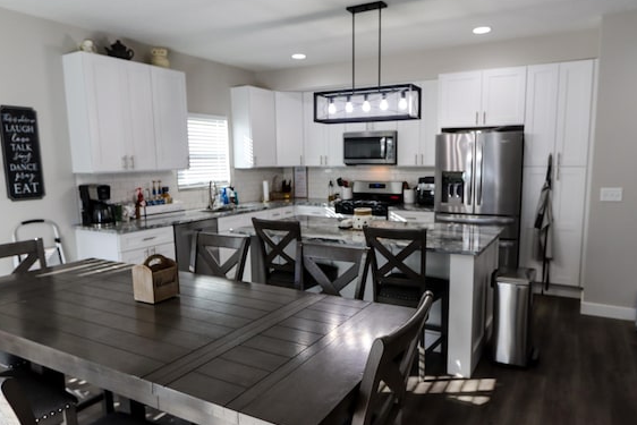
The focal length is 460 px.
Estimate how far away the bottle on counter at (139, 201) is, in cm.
463.9
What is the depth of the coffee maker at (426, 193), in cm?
553.1
